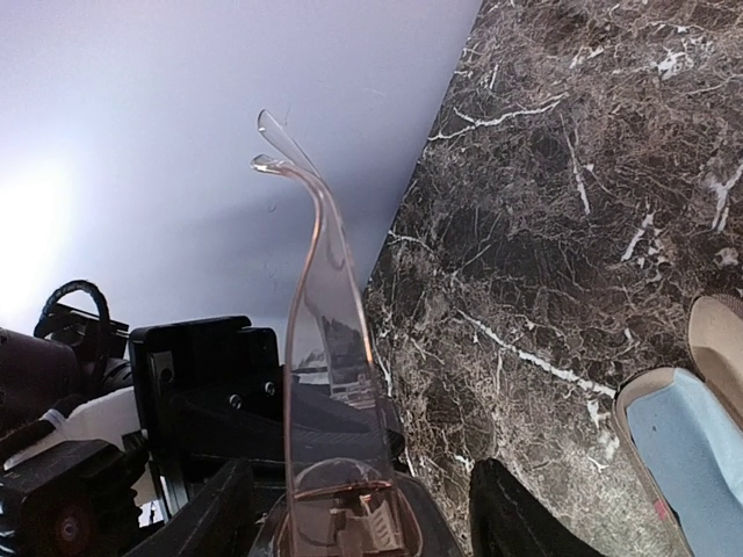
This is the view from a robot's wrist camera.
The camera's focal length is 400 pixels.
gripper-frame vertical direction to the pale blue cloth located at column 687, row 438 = down
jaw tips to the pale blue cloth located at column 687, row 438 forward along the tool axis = 1.3 in
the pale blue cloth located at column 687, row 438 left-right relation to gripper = right
